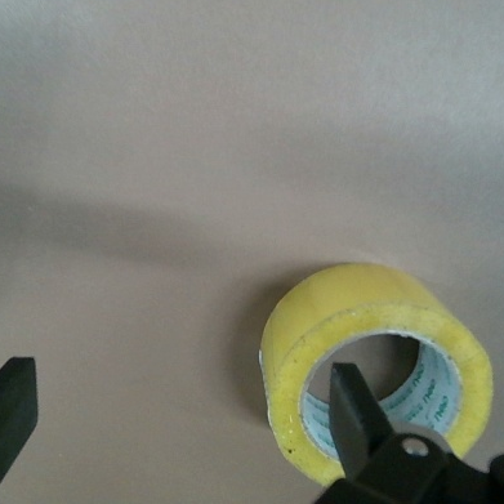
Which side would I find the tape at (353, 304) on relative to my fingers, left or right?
Relative to my fingers, the tape at (353, 304) is on my right.
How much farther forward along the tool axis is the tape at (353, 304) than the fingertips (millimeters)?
The approach-axis offset between the TCP and the tape at (353, 304) is 71 millimeters.
